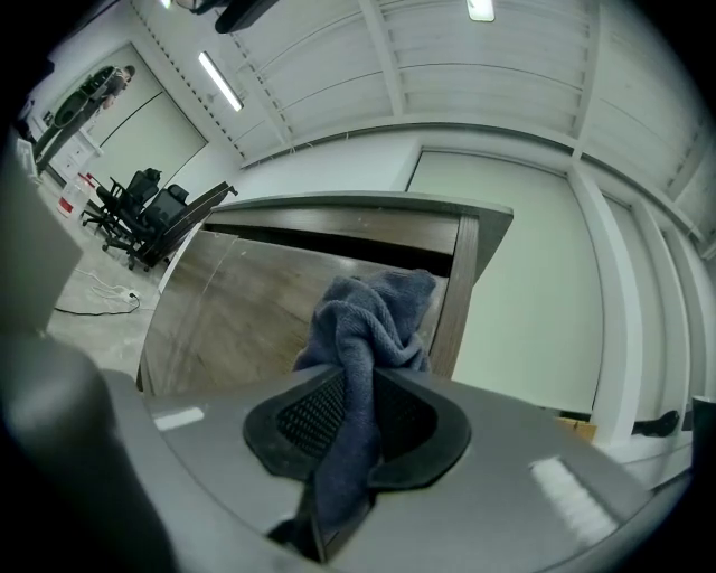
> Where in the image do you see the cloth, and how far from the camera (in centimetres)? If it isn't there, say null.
375,313, 10 centimetres
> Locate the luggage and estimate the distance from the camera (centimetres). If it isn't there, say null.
null
